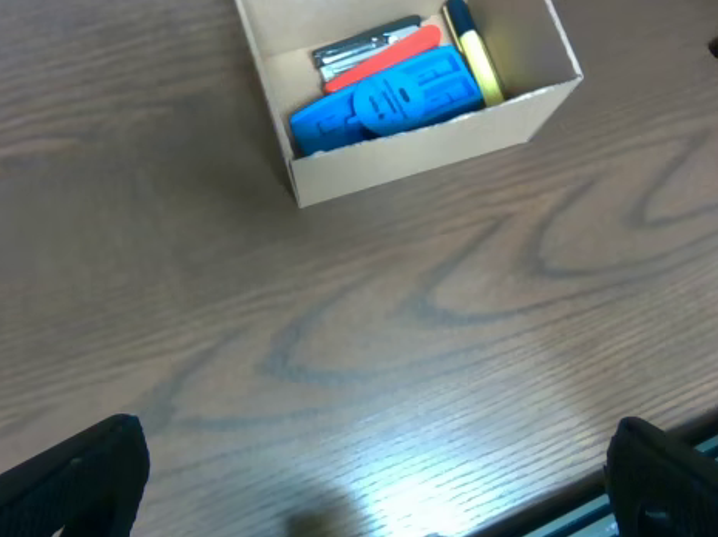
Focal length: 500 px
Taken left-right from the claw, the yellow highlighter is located 6.9cm to the right.
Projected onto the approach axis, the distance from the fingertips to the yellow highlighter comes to 37.3cm.
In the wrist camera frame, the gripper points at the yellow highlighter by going up.
